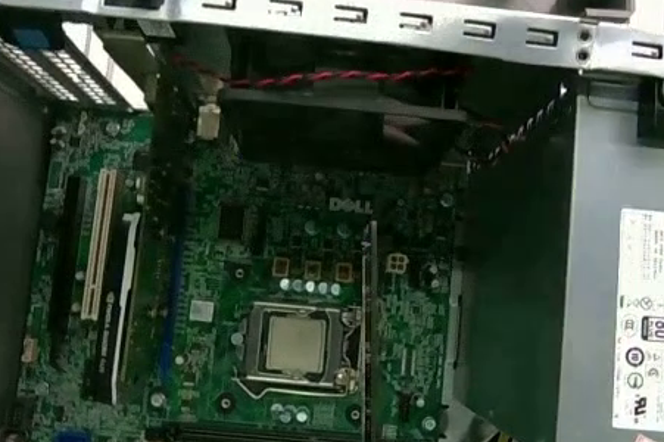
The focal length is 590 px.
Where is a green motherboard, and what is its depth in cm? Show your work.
Pixel: (192, 388)
Edges: (28, 314), (444, 372)
Size in pixels = sqrt((444 - 28)^2 + (372 - 314)^2) = 420 px
True size ≈ 24.3 cm
Distance = focal length * true size / size in pixels = 590 * 24.3 / 420 = 34.1 cm
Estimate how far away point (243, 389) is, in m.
0.34
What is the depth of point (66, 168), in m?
0.34
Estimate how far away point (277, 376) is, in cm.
33.4
